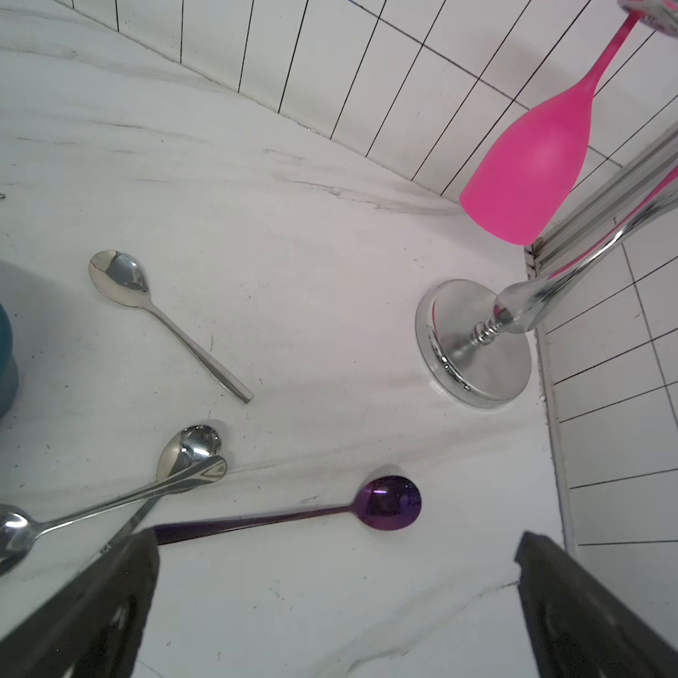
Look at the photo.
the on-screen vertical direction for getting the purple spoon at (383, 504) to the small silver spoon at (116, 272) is up
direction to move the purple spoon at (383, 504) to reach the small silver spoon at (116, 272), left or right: left
